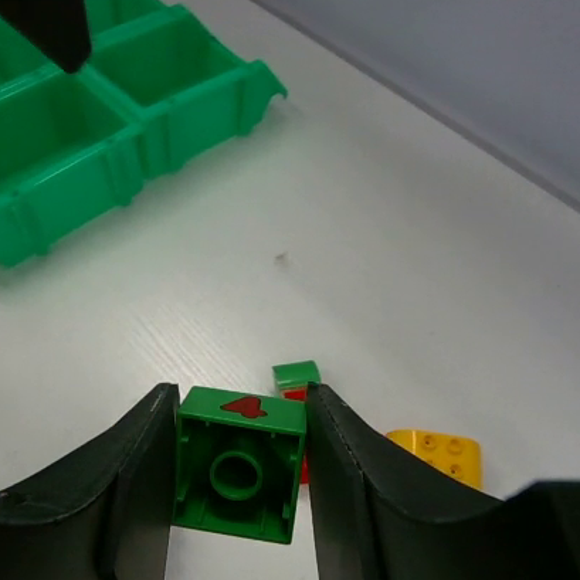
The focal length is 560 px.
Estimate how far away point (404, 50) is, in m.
0.616
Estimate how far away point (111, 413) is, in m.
0.415
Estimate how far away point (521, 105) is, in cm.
54.9
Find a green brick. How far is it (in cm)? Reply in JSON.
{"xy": [240, 443], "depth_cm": 13.7}
